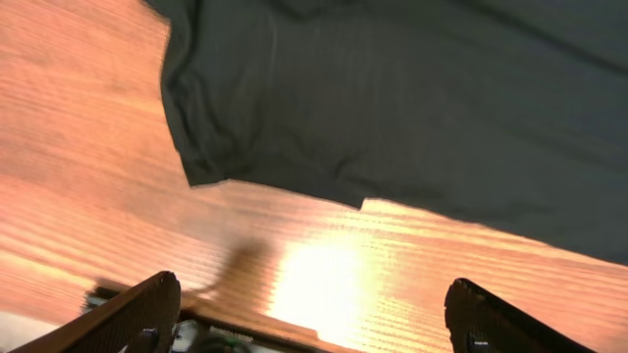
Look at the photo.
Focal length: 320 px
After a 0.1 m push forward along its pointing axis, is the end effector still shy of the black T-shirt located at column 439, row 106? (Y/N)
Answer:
Y
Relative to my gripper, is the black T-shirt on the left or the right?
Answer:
Right
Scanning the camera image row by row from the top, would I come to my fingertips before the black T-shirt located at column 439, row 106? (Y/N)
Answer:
N
